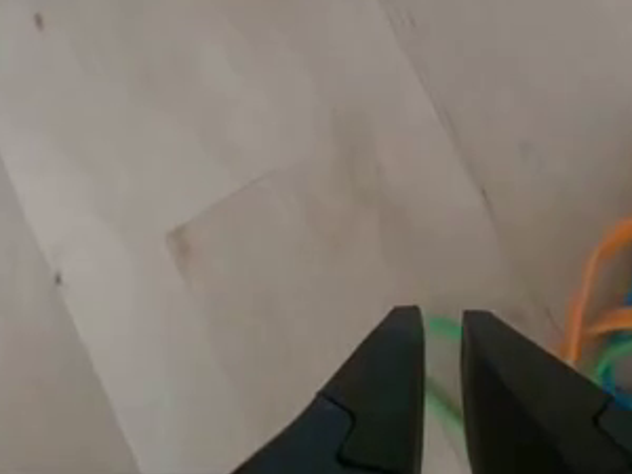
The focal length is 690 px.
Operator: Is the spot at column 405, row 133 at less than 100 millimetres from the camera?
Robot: No.
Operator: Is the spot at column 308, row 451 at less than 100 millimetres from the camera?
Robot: Yes.
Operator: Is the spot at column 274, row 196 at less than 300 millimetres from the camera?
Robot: Yes.
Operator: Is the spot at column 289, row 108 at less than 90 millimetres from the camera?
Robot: No.
